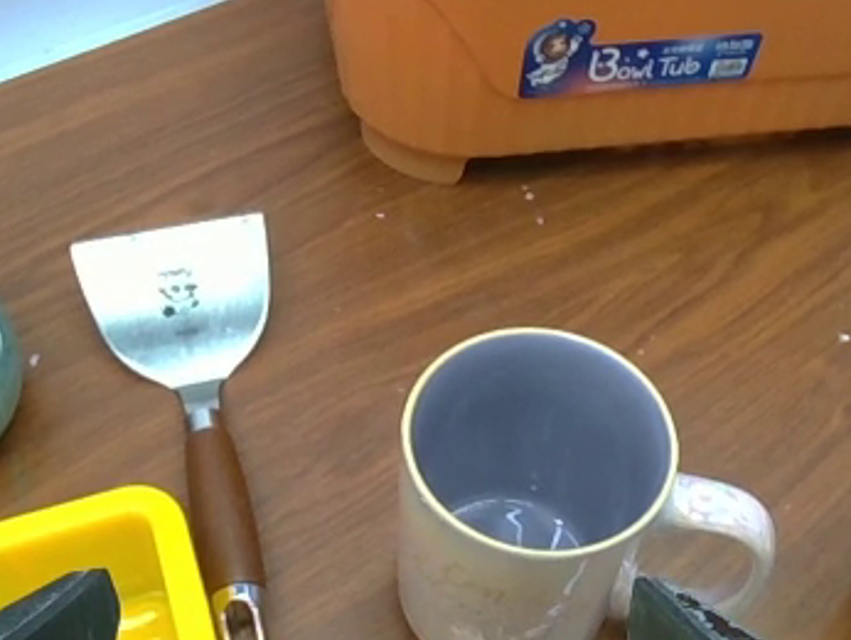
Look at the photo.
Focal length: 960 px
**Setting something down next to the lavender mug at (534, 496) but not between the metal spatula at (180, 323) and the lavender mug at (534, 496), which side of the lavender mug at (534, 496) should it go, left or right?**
Right

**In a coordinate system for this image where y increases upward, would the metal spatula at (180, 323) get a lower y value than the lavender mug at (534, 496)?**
No

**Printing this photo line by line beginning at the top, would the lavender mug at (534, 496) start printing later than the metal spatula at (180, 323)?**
Yes

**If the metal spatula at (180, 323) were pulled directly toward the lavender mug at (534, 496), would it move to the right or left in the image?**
Right

